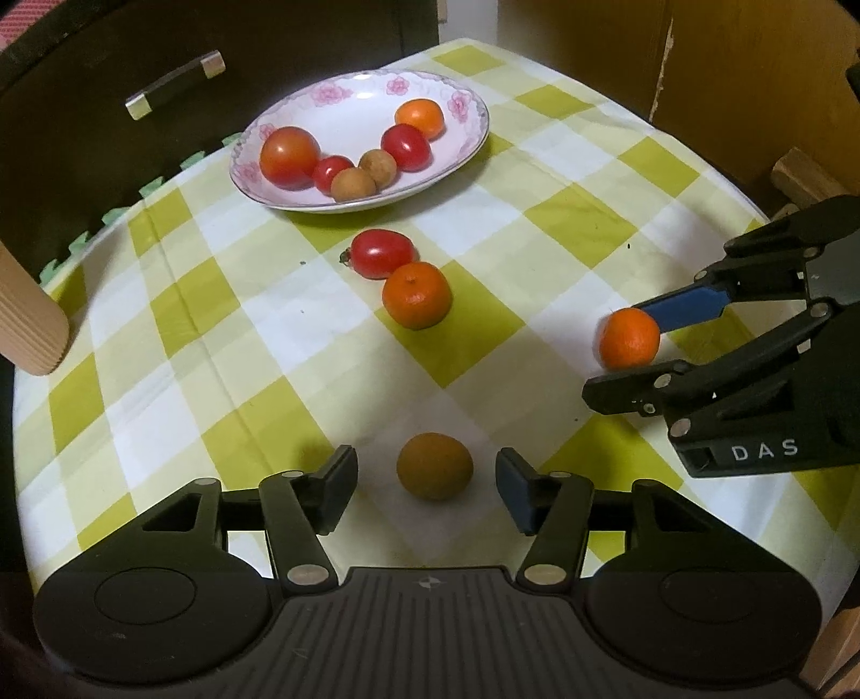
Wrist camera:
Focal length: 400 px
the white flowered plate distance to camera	281 mm
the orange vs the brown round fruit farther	The orange
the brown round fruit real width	30 mm
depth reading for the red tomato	202 mm
